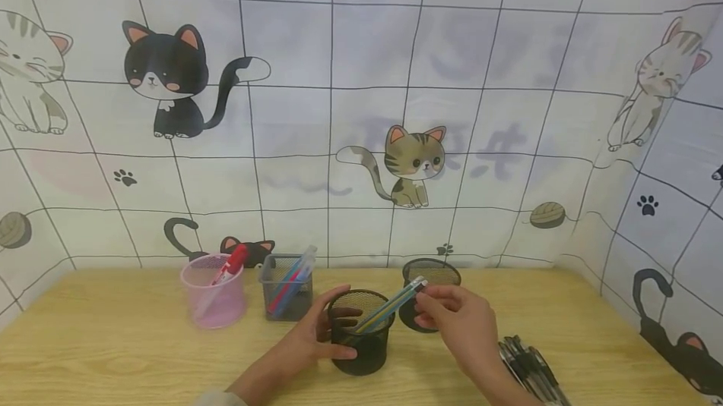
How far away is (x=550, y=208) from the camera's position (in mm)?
676

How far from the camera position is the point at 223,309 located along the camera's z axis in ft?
1.882

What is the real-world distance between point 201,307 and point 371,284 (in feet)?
0.969

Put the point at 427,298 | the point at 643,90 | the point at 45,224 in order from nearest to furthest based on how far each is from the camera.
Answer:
the point at 427,298 < the point at 643,90 < the point at 45,224

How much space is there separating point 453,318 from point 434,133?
0.330 m

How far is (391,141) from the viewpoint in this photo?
0.594 metres

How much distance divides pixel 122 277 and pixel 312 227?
359 mm

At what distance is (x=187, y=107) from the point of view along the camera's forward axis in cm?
50.9

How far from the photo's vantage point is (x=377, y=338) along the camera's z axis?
51.3 centimetres

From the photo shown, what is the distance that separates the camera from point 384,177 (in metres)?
0.631

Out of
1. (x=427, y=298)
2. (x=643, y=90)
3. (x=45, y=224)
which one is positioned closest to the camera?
(x=427, y=298)

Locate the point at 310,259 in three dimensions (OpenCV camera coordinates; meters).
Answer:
(-0.078, 0.096, 0.552)

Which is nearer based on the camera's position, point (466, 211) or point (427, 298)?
point (427, 298)

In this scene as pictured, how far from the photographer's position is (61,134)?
0.508 metres

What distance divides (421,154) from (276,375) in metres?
0.421

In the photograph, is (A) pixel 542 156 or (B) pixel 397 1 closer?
(B) pixel 397 1

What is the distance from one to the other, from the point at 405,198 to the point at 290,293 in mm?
269

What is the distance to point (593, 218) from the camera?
66.1 cm

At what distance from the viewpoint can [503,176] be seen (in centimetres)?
65.1

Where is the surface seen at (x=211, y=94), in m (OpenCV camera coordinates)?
(-0.213, -0.171, 0.506)

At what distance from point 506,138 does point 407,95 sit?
0.195 m

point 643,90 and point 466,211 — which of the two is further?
point 466,211

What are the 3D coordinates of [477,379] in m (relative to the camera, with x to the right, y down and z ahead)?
(0.118, 0.200, 0.371)
